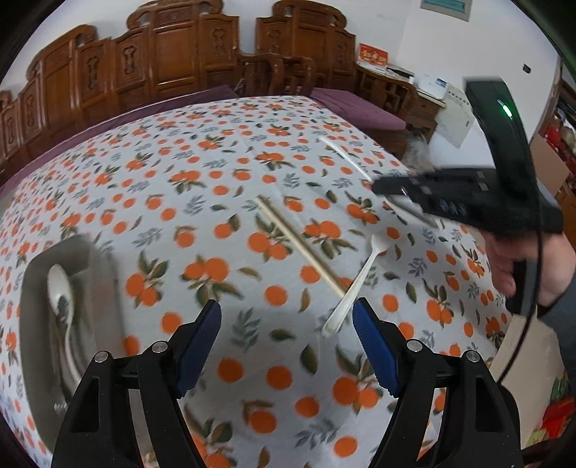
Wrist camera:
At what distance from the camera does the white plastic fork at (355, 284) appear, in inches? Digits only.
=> 8.6
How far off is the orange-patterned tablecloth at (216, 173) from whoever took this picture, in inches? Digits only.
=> 11.8
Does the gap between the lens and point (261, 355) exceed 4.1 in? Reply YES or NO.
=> YES
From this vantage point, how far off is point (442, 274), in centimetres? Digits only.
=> 24.3
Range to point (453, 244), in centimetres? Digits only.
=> 28.1
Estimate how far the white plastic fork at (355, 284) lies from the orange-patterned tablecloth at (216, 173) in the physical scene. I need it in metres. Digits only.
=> 0.240
